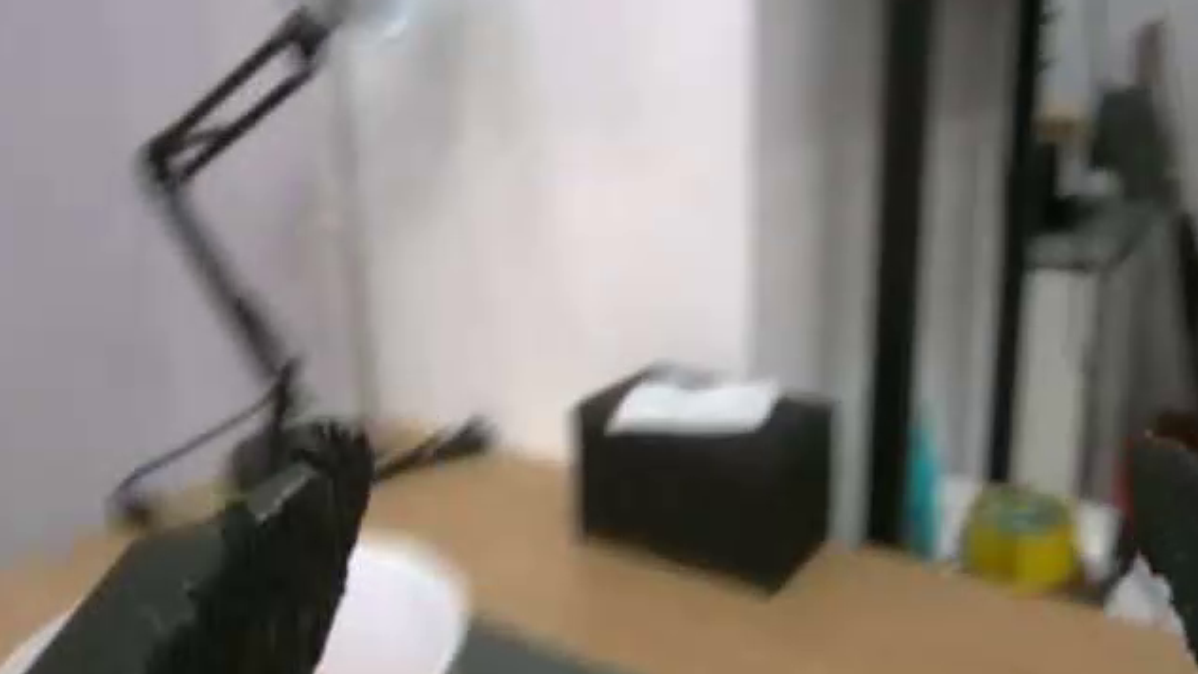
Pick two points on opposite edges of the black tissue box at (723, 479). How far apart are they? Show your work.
Real size ~ 22.3 cm
Edges: (578, 448), (830, 502)
Size in the image = sqrt((830 - 578)**2 + (502 - 448)**2) = 258 px
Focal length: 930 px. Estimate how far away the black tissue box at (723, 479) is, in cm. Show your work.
Depth = focal length * real size / size in the image = 930 * 22.3 / 258 = 80.4 cm
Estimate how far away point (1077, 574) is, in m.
1.045
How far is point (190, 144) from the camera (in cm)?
93.8
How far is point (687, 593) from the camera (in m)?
0.756
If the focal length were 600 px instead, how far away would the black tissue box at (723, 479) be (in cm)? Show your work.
Depth = focal length * real size / size in the image = 600 * 22.3 / 258 = 51.9 cm
